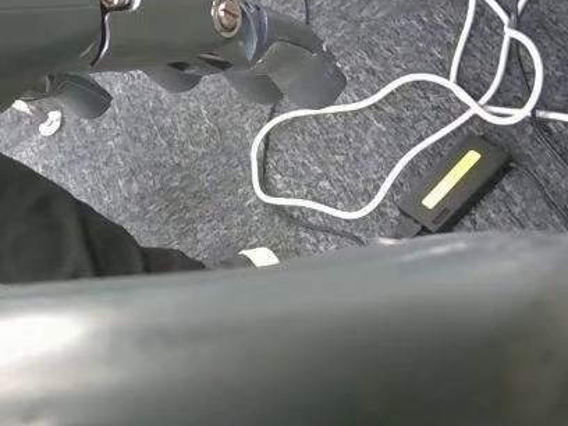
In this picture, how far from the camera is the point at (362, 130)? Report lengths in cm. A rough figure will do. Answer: 62 centimetres
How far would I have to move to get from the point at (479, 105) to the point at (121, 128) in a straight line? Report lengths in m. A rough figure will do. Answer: 0.41 metres
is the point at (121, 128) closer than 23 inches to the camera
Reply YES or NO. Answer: NO
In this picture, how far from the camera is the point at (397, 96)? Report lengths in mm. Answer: 615 millimetres
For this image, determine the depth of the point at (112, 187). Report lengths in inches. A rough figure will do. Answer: 28 inches
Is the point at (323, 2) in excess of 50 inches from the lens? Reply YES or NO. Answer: NO
